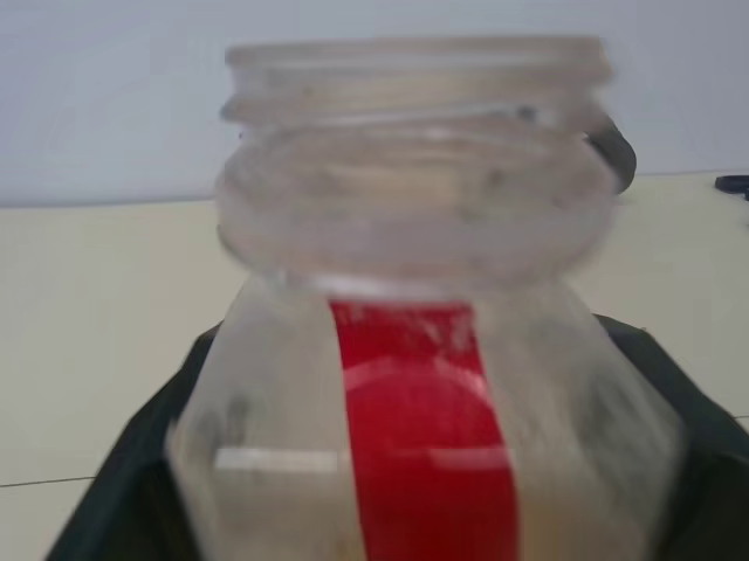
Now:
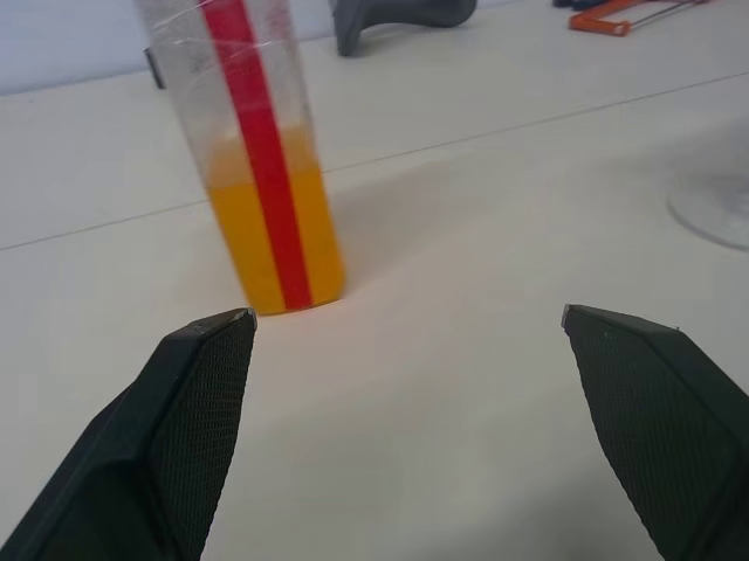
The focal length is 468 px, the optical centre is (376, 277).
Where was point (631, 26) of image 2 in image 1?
out of view
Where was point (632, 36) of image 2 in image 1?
out of view
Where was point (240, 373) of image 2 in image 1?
on the gripper
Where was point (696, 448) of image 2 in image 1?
on the gripper
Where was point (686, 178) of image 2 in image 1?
out of view
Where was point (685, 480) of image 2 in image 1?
on the gripper
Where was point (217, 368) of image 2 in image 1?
on the gripper
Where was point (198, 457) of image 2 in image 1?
on the gripper
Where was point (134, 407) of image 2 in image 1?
on the gripper
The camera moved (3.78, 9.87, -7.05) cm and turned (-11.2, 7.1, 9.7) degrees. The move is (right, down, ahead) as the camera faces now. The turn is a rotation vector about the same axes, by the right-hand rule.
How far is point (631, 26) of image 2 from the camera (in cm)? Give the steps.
In image 1: out of view, so can't triangulate
Depth by eye ≈ 45.6 cm
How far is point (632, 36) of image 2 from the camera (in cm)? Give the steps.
In image 1: out of view, so can't triangulate
Depth by eye ≈ 45.0 cm
